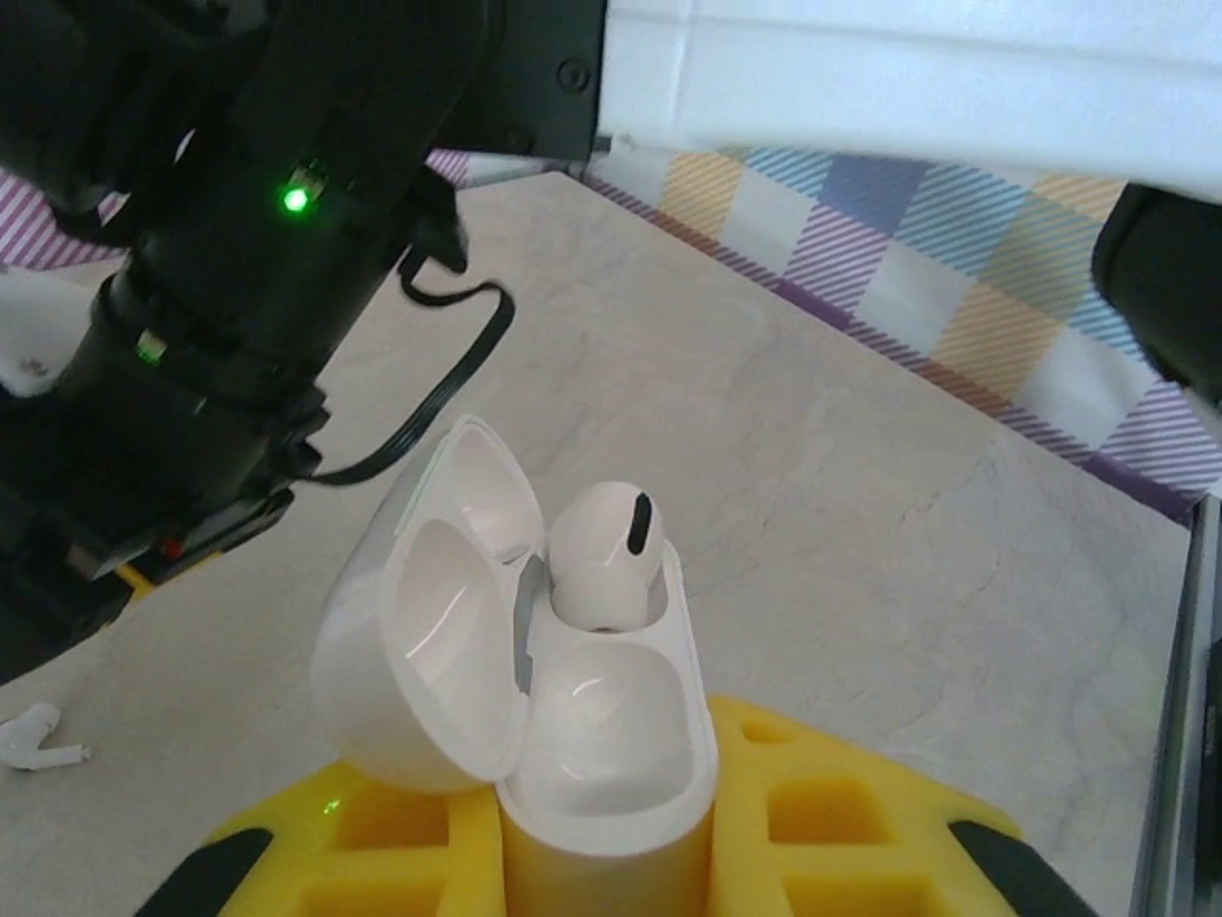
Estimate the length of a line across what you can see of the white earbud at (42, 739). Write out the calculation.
Actual span ≈ 2.5 cm
Edges: (37, 704), (47, 768)
Apparent span = √((47 - 37)² + (768 - 704)²) = 65 px
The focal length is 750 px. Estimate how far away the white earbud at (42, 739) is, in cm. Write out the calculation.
Depth = focal length · actual span / apparent span = 750 · 2.5 / 65 = 28.8 cm
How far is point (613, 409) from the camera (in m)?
0.536
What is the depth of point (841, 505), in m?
0.517
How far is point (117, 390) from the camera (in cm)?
19.3
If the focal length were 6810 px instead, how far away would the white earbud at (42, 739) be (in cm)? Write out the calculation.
Depth = focal length · actual span / apparent span = 6810 · 2.5 / 65 = 261.9 cm
